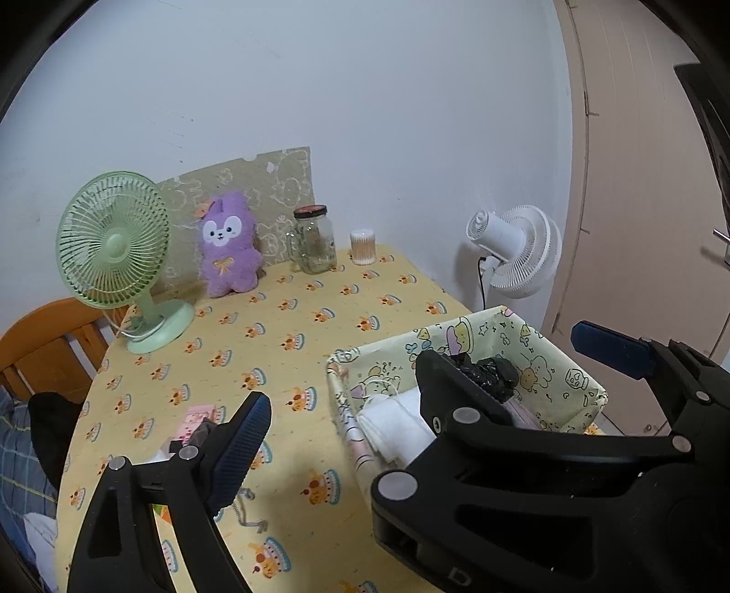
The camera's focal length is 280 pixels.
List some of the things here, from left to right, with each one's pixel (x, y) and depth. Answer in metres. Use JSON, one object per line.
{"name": "white cloth", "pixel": [163, 454], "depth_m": 0.226}
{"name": "pink packet", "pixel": [195, 415], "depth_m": 0.284}
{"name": "purple plush toy", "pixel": [231, 262], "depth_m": 0.526}
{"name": "glass mason jar", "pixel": [311, 246], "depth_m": 0.574}
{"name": "cotton swab container", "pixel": [362, 241], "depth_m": 0.606}
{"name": "white fan", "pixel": [523, 244], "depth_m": 0.688}

